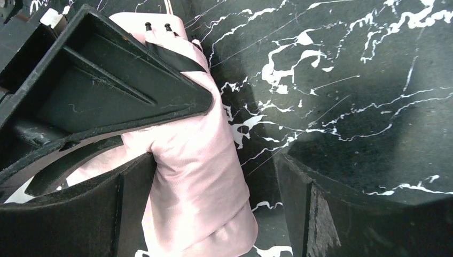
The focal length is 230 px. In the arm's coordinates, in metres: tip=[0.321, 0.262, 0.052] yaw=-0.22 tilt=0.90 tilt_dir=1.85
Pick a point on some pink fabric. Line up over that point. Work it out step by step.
Pink fabric: pixel (198, 222)
Spot straight below the gripper: (214, 158)
Error right in the image ≈ 0.000 m
Error up in the image ≈ -0.035 m
Image right, in the arm's axes = (cos(yaw), sin(yaw)) = (cos(-0.22), sin(-0.22)) = (0.976, -0.218)
Image up, in the arm's axes = (-sin(yaw), cos(yaw)) = (0.218, 0.976)
Move = error right × image right + error up × image up = 0.000 × (0.976, -0.218) + (-0.035) × (0.218, 0.976) = (-0.008, -0.034) m
Target = tip + move = (0.321, 0.262) + (-0.008, -0.034) = (0.313, 0.228) m
Distance to move = √((-0.008)² + (-0.034)²) = 0.035 m
Lined up already (within 0.02 m)? 0.035 ≥ 0.02, so no
